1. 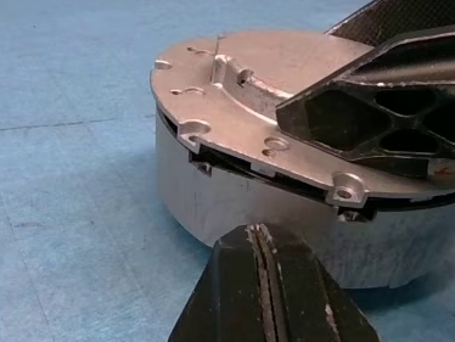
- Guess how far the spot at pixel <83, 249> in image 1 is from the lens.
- 131 millimetres
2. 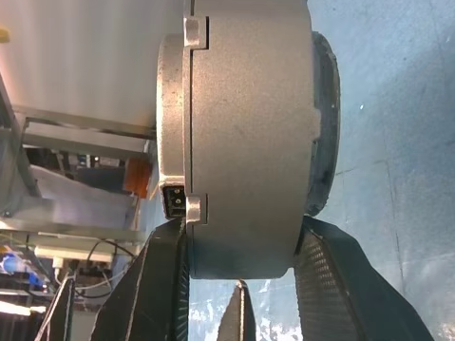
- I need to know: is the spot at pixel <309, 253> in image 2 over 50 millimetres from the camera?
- yes
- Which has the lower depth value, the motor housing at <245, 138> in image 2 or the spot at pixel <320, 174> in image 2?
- the motor housing at <245, 138> in image 2
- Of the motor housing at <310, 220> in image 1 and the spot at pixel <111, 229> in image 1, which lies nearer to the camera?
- the motor housing at <310, 220> in image 1
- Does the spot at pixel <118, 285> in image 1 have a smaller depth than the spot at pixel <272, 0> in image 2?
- no
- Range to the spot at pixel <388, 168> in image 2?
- 180 millimetres
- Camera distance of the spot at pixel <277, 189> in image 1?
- 100 millimetres
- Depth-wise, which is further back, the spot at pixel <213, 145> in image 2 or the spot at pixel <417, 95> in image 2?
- the spot at pixel <417, 95> in image 2
